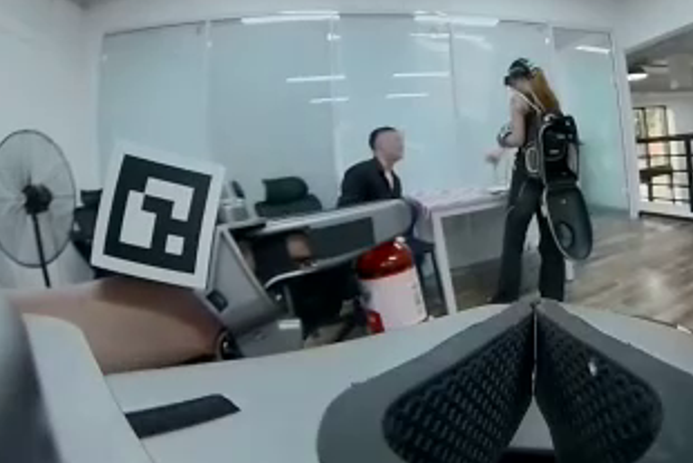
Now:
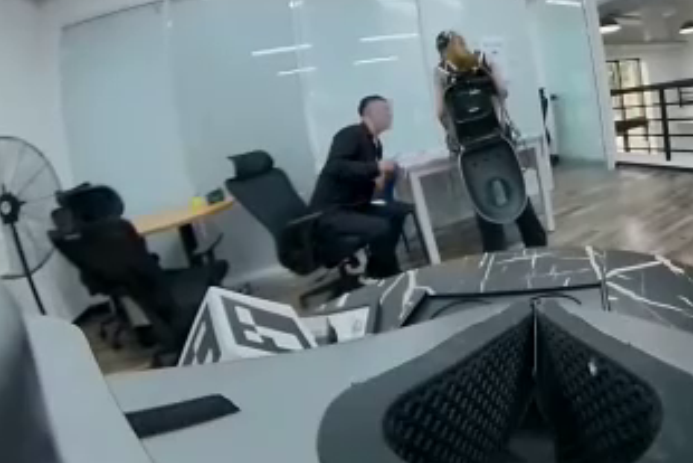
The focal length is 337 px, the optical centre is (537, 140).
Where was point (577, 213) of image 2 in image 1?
[597, 263]
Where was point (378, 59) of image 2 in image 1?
[410, 94]
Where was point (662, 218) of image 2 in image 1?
[685, 272]
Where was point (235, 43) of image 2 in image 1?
[272, 71]
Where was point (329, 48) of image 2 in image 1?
[363, 83]
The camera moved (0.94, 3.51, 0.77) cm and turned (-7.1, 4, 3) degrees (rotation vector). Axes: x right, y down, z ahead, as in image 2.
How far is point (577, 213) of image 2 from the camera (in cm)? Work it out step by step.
Match in image 1: (597, 263)
Lens distortion: small
With the camera's turn undone = (597, 263) rotated by (7.1, -4, -3) degrees = (576, 214)
Parallax in x = 576 - 577 = -1 px, too small to triangulate
Estimated depth: about 287.4 cm
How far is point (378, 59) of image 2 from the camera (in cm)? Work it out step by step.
Match in image 1: (410, 94)
Lens distortion: too large to triangulate
Estimated depth: about 277.0 cm
